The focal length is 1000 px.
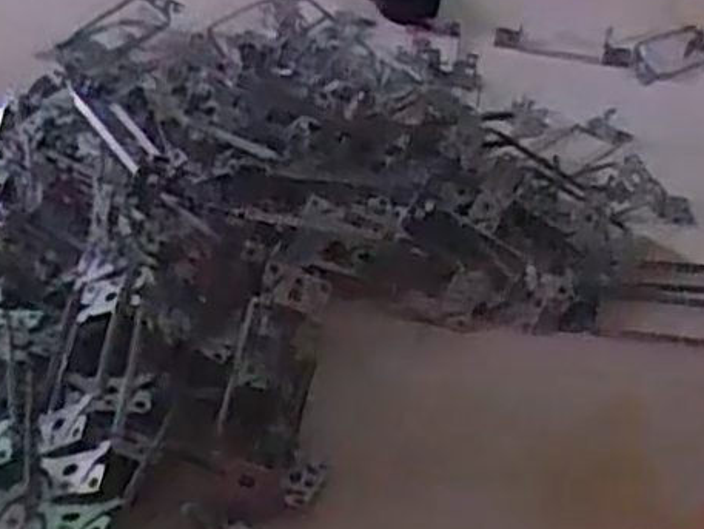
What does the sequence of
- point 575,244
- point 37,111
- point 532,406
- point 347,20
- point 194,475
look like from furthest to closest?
point 347,20 > point 37,111 > point 575,244 > point 532,406 > point 194,475

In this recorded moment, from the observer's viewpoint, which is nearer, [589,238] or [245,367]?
[245,367]

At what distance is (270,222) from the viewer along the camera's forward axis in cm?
50.6

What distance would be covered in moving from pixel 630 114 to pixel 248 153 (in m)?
0.281

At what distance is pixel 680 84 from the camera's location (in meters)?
0.724

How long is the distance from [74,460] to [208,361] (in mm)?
78

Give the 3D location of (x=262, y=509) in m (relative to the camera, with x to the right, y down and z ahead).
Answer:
(-0.037, 0.103, 0.421)

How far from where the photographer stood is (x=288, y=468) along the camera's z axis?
43.3 cm

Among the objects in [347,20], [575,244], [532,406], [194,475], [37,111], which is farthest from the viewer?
[347,20]

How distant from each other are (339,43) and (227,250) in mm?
257

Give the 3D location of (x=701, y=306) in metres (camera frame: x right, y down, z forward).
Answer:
(0.187, 0.022, 0.524)

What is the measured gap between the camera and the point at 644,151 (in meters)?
0.662

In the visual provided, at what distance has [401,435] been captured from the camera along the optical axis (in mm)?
457

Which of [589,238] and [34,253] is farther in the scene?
[589,238]

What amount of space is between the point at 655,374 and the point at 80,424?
277mm

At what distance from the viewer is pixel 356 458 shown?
0.444 m

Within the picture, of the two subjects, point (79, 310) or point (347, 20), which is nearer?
point (79, 310)

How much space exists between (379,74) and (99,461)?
0.383m

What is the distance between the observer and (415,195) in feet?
1.808

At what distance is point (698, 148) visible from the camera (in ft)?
2.228

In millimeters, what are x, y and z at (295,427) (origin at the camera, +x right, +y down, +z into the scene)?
(-25, 72, 441)

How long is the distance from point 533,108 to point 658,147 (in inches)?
3.62

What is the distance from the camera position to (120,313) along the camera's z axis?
0.430m
